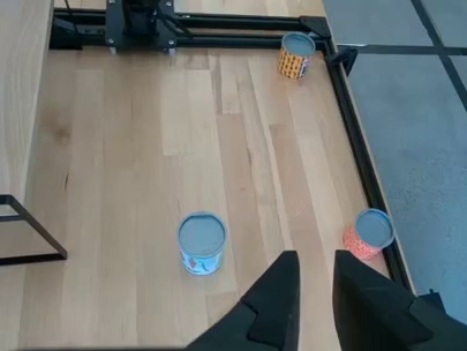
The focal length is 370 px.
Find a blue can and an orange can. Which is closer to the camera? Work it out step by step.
Blue can: pixel (202, 230), depth ≈ 49.2 cm
Orange can: pixel (296, 45), depth ≈ 71.1 cm
Comparison: 49.2 < 71.1
Closer: blue can
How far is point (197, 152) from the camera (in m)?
0.633
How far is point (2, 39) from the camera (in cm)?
48.1
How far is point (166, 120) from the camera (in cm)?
65.1
